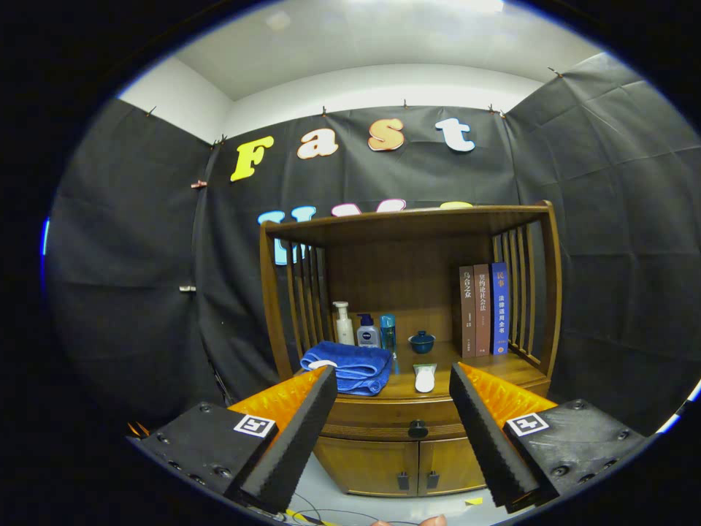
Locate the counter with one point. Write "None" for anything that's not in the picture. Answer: <506, 368>
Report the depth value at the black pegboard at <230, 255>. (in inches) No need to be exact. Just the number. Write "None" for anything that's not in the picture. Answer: None
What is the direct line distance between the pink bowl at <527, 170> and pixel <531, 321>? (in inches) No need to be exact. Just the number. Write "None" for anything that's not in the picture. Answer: None
